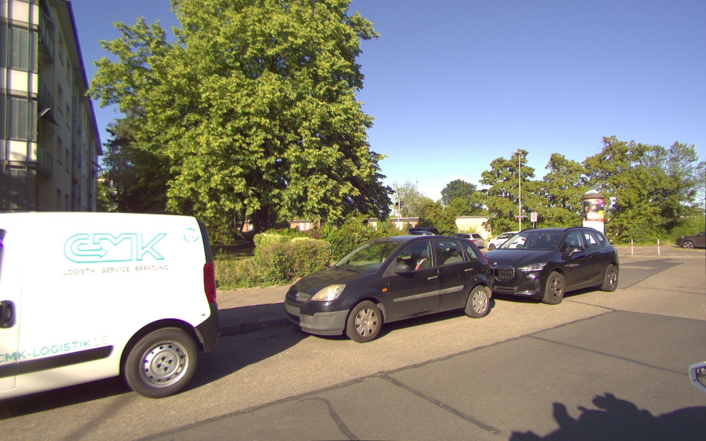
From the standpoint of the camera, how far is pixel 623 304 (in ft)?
22.1

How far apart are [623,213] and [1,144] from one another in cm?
4271

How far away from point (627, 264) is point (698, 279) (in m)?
3.82

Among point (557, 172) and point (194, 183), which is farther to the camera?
point (557, 172)

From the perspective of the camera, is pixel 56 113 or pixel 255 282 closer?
pixel 255 282

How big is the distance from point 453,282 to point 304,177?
1012 centimetres

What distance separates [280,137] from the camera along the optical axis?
701 inches

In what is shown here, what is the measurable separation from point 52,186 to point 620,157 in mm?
41922

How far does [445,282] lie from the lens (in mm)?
6030

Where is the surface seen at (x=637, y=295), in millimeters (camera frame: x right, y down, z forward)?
(5835, 1433, 7500)

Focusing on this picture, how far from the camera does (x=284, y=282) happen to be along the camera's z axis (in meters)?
8.80

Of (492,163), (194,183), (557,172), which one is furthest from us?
(492,163)

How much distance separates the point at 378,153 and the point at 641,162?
33.1 metres

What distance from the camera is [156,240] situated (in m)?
3.45

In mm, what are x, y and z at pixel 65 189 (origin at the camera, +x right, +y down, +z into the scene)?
(-17588, -1955, 21910)

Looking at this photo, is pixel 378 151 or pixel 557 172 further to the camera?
pixel 557 172

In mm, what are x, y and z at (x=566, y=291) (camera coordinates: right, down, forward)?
(4698, 1458, 8050)

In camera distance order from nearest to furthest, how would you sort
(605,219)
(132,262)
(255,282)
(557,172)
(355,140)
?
(132,262)
(255,282)
(355,140)
(605,219)
(557,172)

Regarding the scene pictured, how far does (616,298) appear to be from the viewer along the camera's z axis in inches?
284

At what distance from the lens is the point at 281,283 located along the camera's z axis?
29.1 ft

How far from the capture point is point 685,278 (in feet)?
32.4

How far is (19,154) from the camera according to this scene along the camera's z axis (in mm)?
14200

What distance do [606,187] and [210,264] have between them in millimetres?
40255
